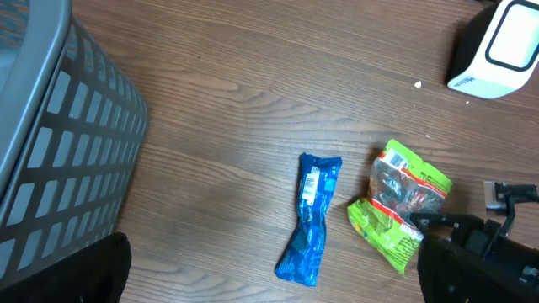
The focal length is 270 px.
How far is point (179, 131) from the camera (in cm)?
40.6
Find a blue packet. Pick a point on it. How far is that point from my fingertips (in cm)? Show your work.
Where the fingertips would meet: at (268, 249), depth ≈ 9.5 cm
Blue packet: at (298, 266), depth ≈ 38.2 cm
Forward = object depth - fingertip depth = 38.2 - 9.5 = 28.7 cm
Right of the fingertips ≈ 4.0 cm
Down from the fingertips ≈ 12.6 cm
Straight-line distance = sqrt(forward^2 + right^2 + down^2) = sqrt(28.7^2 + 4.0^2 + 12.6^2) = 31.6 cm
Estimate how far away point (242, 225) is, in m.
0.41
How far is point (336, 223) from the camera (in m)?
0.42
